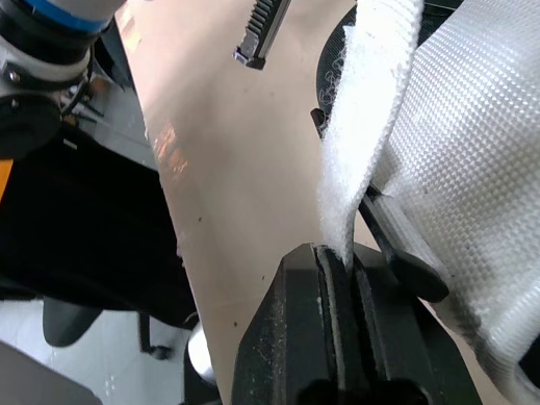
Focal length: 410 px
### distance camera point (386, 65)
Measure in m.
0.063

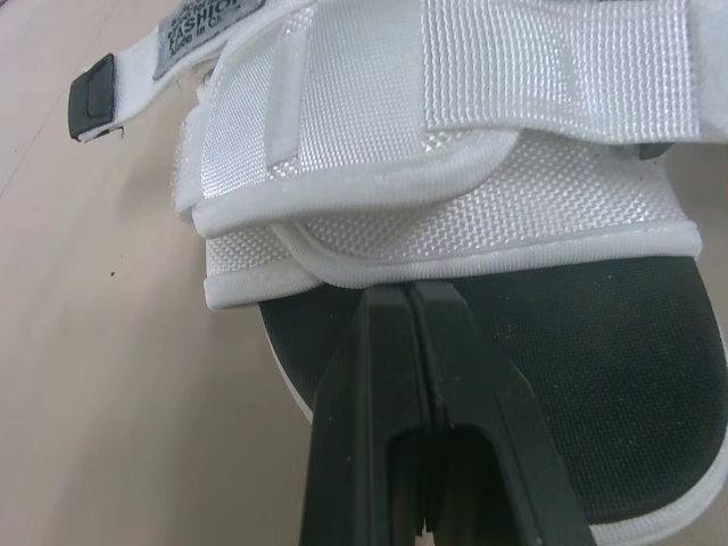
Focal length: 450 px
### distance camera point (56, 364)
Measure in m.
0.146

